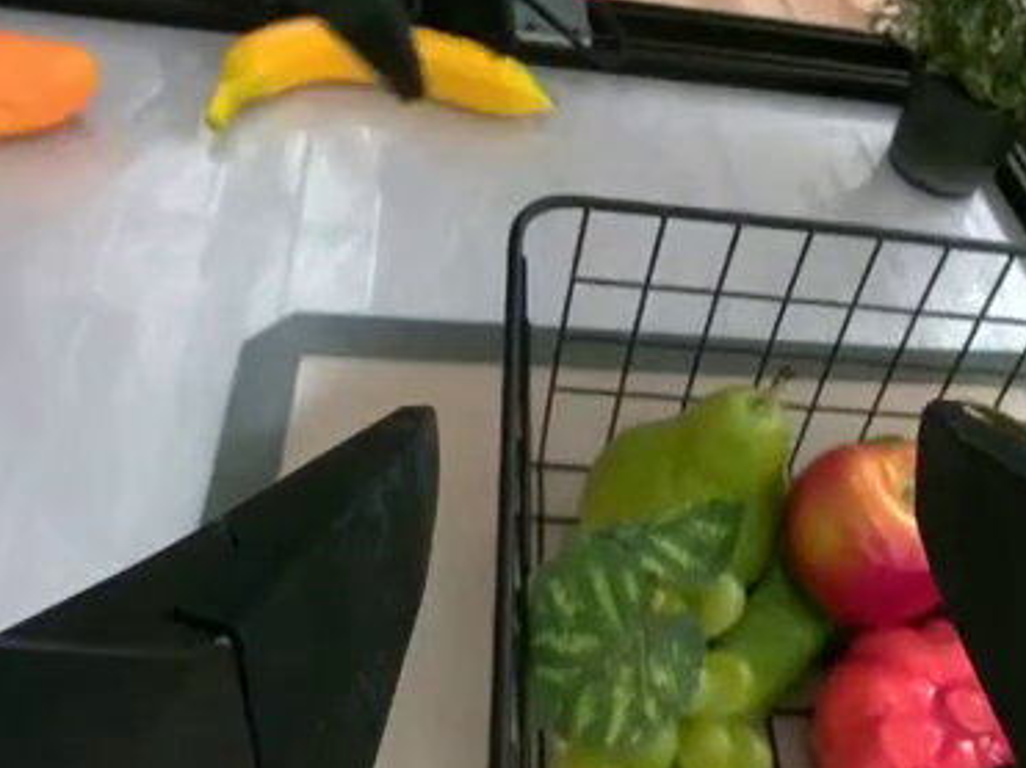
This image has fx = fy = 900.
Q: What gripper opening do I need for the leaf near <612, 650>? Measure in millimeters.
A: 51 mm
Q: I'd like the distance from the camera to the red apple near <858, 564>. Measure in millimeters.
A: 292 mm
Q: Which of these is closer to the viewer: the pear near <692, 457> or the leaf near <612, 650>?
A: the leaf
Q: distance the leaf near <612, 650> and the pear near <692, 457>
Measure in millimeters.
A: 94 mm
